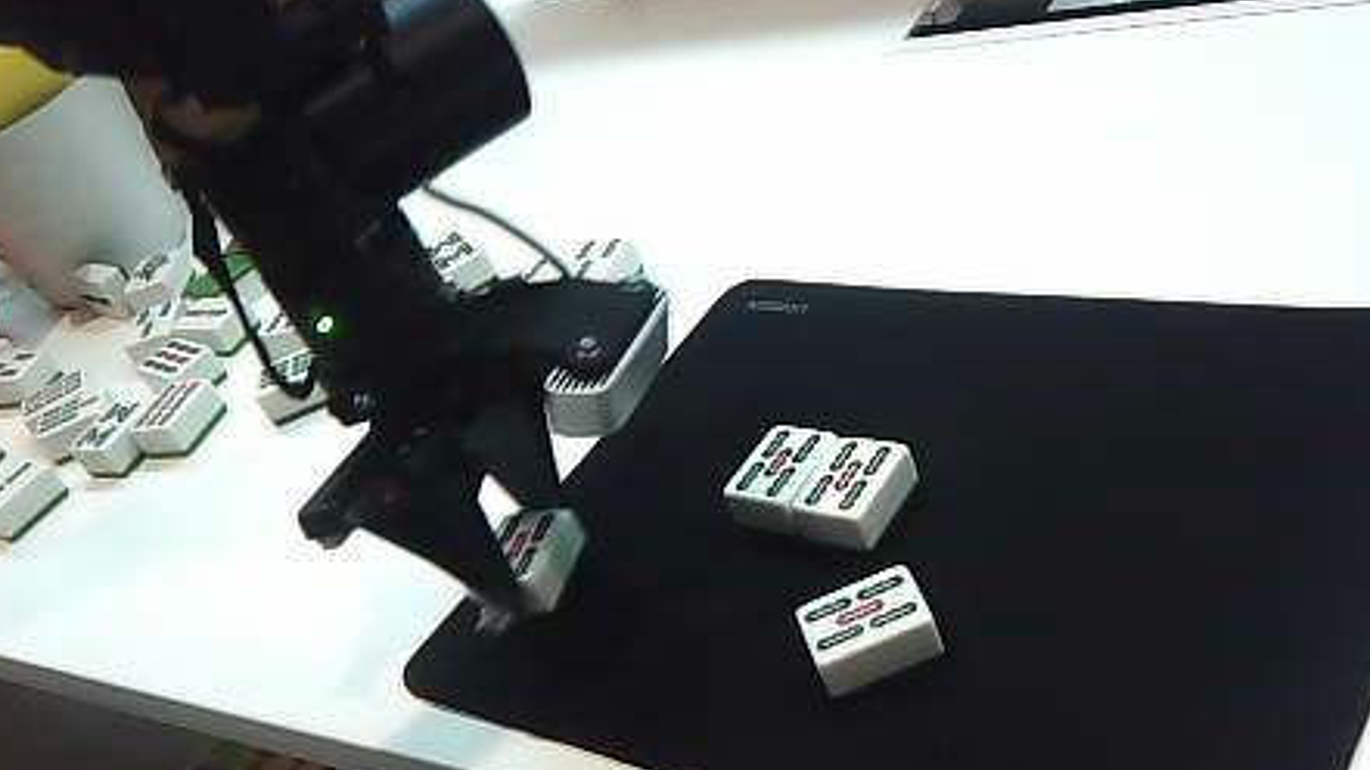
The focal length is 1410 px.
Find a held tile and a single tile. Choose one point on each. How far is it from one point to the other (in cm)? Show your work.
Held tile: at (535, 554), depth: about 57.3 cm
Single tile: at (868, 628), depth: about 49.4 cm
Gap across the image: about 13.0 cm
Depth gap = 57.3 - 49.4 = 7.9 cm
Distance = sqrt(gap across the image^2 + depth gap^2) = sqrt(13.0^2 + 7.9^2) = 15.2 cm
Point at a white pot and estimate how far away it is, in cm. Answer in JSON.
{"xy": [57, 178], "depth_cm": 98.1}
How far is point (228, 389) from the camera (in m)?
0.848
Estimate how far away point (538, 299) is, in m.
0.512
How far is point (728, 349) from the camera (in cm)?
69.0
